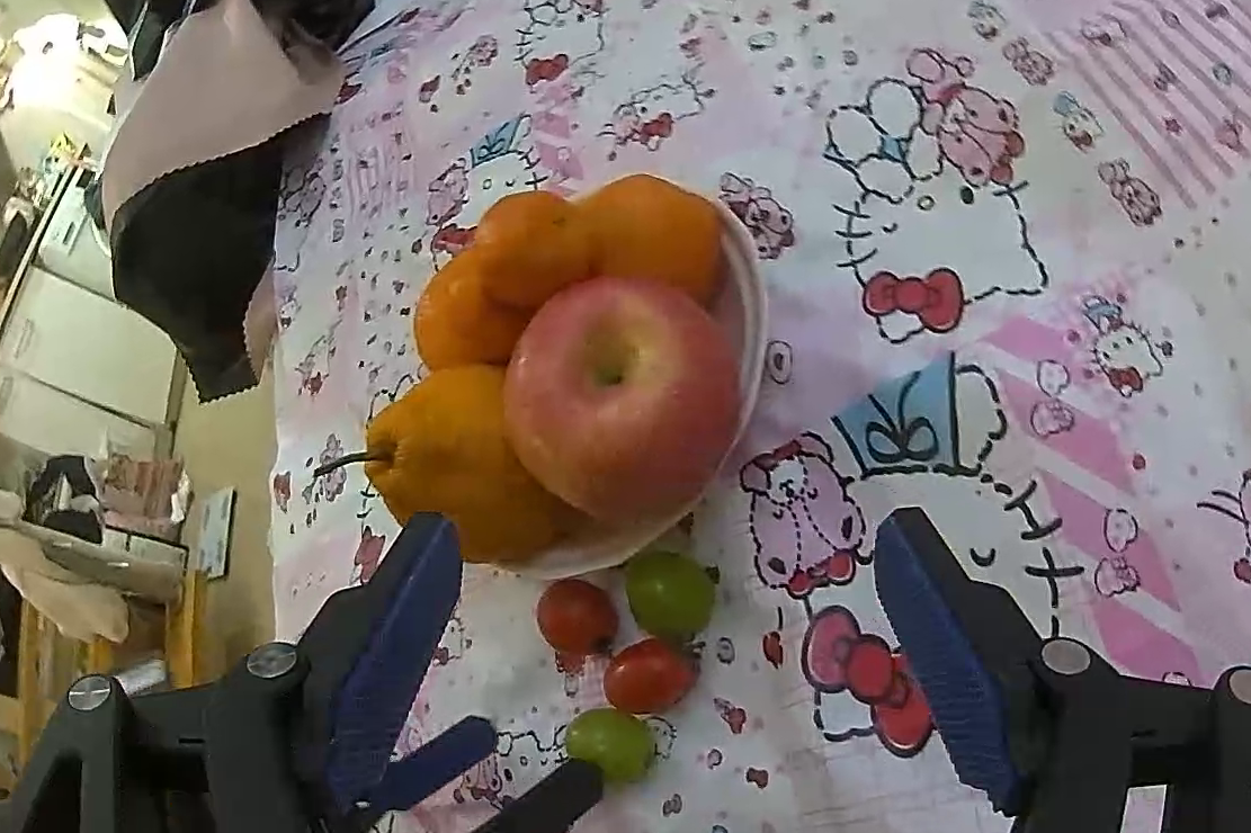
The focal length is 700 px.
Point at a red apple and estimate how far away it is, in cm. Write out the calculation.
Position in the image: (623, 381)
Edges: (560, 498), (685, 293)
Size in pixels = √((685 − 560)² + (498 − 293)²) = 240 px
Physical size ≈ 7.9 cm
Depth = focal length × physical size ÷ size in pixels = 700 × 7.9 ÷ 240 = 23.0 cm
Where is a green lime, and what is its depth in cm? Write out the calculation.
Position in the image: (672, 589)
Edges: (626, 594), (715, 594)
Size in pixels = 715 − 626 = 89 px
Physical size ≈ 3.4 cm
Depth = focal length × physical size ÷ size in pixels = 700 × 3.4 ÷ 89 = 26.7 cm
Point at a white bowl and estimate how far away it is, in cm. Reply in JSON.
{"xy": [741, 305], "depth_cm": 28.7}
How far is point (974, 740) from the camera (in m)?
0.069
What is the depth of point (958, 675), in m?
0.077
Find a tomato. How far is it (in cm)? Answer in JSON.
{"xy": [648, 675], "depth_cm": 23.5}
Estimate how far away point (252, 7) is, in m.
0.621
